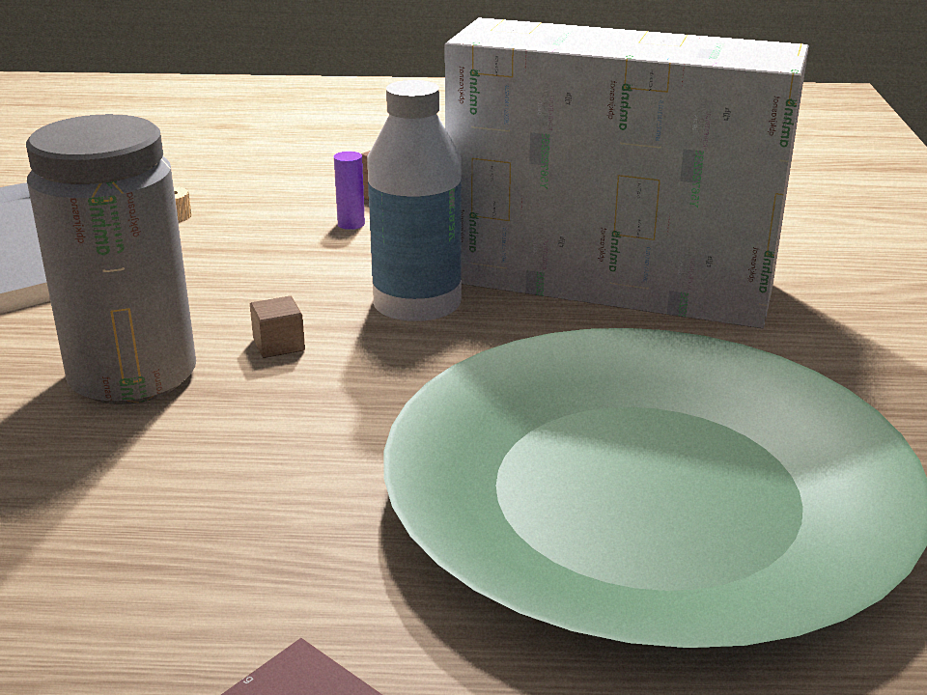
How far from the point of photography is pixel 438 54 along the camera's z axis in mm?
3279

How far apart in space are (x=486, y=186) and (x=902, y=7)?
275.6 centimetres

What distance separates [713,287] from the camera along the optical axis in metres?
0.68

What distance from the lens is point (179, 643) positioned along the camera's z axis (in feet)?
1.50

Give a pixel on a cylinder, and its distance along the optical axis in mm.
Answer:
(349, 189), 798 mm

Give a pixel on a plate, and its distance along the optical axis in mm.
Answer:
[658, 487], 542 mm

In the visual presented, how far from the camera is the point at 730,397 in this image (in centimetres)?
60.1

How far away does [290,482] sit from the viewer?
1.811ft

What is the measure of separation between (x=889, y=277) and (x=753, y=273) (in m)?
0.13

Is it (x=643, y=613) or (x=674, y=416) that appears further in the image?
(x=674, y=416)

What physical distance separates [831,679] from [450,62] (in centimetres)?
39.9

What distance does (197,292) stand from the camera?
727 mm

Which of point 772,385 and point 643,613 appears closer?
point 643,613

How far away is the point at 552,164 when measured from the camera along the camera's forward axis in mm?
678

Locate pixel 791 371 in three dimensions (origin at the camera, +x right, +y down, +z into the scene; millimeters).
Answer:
(171, 12, 602)

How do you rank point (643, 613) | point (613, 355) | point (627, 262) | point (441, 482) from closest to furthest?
1. point (643, 613)
2. point (441, 482)
3. point (613, 355)
4. point (627, 262)

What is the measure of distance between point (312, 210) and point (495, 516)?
38.8 cm

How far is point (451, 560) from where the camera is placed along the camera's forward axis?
470 mm

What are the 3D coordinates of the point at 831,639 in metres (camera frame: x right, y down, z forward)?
(0.147, 0.117, 0.460)
